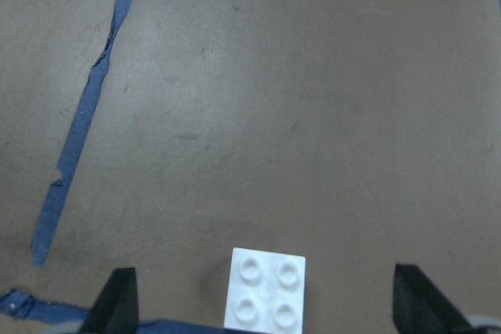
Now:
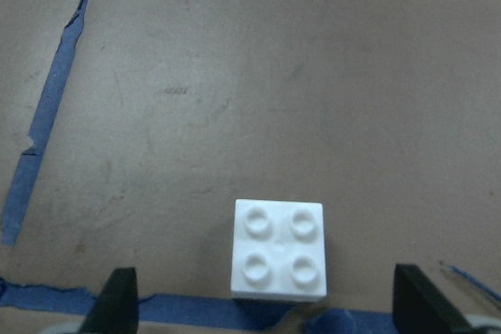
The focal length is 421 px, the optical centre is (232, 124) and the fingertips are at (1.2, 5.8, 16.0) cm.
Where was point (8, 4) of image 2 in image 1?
[42, 39]
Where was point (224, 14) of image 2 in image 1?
[235, 66]
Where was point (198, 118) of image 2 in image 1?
[206, 163]
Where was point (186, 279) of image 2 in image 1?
[186, 308]
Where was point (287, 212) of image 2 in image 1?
[276, 263]
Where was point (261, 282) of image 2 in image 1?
[249, 322]
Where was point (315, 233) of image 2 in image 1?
[297, 284]
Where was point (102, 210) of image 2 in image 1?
[119, 242]
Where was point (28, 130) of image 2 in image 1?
[57, 163]
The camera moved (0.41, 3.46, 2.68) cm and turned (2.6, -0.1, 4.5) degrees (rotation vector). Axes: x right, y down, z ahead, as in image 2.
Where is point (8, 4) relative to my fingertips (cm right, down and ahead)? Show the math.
Match in image 1: (42, 39)
Lens distortion: small
Corrected for the turn = (42, 39) rotated by (-2.6, 0.1, -4.5) degrees = (39, 74)
Shift in y = 74 - 4 = 70 px
Pixels from centre = 74 - 124 = -50 px
Depth = (focal length * move down - pixels from centre * move ahead) / shift = (421 * 3.46 - (-50) * 2.68) / 70 = (1456.66 - (-134)) / 70 = 1590.66 / 70 = 22.7 cm
Right of the camera = (x - centre x) * depth / focal length = (8 - 232) * 22.7 / 421 = -12.1 cm
Down from the camera = (y - centre y) * depth / focal length = (4 - 124) * 22.7 / 421 = -6.5 cm
From the fingertips = (right, down, depth) - fingertips = (-12.1, -6.5, 22.7) - (1.2, 5.8, 16.0) = (-13.3, -12.3, 6.7) cm
Would the fingertips close on that exact spot? no
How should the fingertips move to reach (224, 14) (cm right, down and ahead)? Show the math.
Match in image 1: (235, 66)
Lens distortion: small
Corrected for the turn = (235, 66) rotated by (-2.6, 0.1, -4.5) degrees = (232, 85)
Shift in y = 85 - 14 = 71 px
Pixels from centre = 85 - 124 = -39 px
Depth = (focal length * move down - pixels from centre * move ahead) / shift = (421 * 3.46 - (-39) * 2.68) / 71 = (1456.66 - (-104.52)) / 71 = 1561.18 / 71 = 22.0 cm
Right of the camera = (x - centre x) * depth / focal length = (224 - 232) * 22.0 / 421 = -0.4 cm
Down from the camera = (y - centre y) * depth / focal length = (14 - 124) * 22.0 / 421 = -5.7 cm
From the fingertips = (right, down, depth) - fingertips = (-0.4, -5.7, 22.0) - (1.2, 5.8, 16.0) = (-1.6, -11.5, 6.0) cm
Would the fingertips close on that exact spot? no
